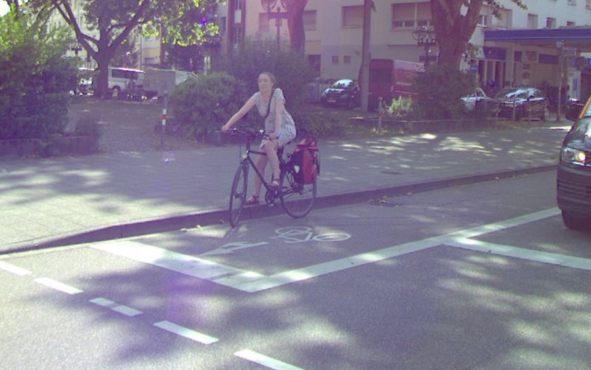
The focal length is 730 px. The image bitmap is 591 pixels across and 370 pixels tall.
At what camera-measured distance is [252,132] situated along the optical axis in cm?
841

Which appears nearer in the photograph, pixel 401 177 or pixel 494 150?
pixel 401 177

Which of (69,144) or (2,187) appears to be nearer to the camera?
(2,187)

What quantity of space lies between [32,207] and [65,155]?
458cm

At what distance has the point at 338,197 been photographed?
1043cm

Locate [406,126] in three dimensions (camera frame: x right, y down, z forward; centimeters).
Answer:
(317, -169, 2218)

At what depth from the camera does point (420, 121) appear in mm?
22352

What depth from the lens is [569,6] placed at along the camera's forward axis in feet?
198

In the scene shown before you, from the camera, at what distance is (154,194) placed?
9.21 m

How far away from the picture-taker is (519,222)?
944 centimetres

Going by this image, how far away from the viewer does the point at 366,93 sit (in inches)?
1286

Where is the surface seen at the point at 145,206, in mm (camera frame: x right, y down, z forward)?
(-1737, 253, 8377)

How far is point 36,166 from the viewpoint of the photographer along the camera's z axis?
35.5 feet

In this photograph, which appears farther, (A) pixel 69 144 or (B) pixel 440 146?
(B) pixel 440 146

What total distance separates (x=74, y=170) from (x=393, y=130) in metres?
12.3

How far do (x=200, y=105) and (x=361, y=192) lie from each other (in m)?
6.24

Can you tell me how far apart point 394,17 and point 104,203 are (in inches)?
1720

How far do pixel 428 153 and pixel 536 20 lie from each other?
43.8 m

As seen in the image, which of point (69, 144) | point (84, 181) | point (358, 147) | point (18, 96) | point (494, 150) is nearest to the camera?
point (84, 181)

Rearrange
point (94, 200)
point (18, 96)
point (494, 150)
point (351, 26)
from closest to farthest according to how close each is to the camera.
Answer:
point (94, 200), point (18, 96), point (494, 150), point (351, 26)

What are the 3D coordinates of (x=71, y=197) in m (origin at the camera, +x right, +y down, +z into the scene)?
(-2.71, 0.16, 8.64)

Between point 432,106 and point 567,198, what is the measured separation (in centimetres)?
1632

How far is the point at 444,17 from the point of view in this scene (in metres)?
29.9
